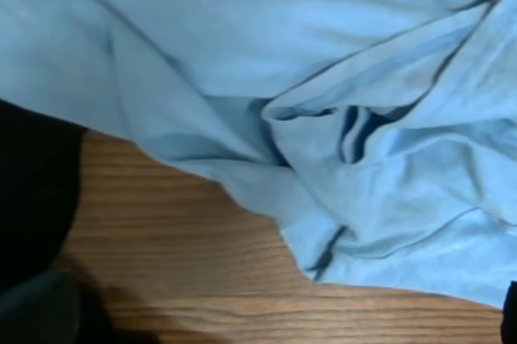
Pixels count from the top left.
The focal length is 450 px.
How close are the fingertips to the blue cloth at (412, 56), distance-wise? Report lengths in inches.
7.1
